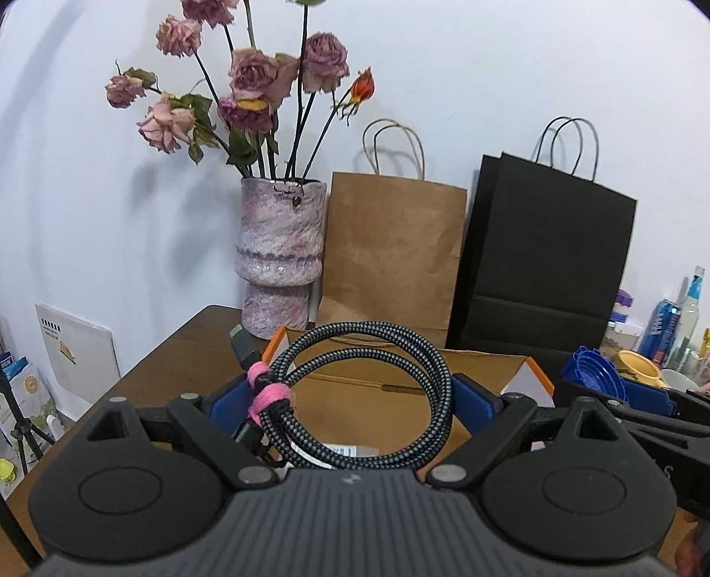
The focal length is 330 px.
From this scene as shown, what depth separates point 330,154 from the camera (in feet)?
1.64

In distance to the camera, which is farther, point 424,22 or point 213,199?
point 213,199

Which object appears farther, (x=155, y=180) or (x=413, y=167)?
(x=155, y=180)

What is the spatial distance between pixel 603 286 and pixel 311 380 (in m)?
0.45

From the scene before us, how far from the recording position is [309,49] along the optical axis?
280 mm

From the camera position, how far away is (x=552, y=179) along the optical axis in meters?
0.37

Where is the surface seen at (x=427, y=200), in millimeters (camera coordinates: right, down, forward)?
(107, -137, 453)

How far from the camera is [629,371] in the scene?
0.38 meters

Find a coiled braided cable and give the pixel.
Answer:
[355,400]

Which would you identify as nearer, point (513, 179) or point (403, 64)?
point (513, 179)

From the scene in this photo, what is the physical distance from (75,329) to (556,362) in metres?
1.15

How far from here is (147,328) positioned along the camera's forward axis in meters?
0.67

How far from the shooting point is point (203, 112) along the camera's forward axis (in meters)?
0.39

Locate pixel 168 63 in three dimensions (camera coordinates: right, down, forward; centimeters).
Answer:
(-36.1, -45.7, 45.3)

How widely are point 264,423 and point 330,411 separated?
25.5 cm

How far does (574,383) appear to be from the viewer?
0.499 ft

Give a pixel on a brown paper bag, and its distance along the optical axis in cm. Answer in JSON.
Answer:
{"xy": [391, 253], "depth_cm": 47.8}

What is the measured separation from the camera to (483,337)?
451 mm

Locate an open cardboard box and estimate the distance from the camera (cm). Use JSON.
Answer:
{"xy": [488, 369], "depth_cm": 40.4}

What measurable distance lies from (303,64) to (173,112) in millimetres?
161

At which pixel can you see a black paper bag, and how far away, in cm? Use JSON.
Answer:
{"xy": [546, 262], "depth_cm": 40.8}
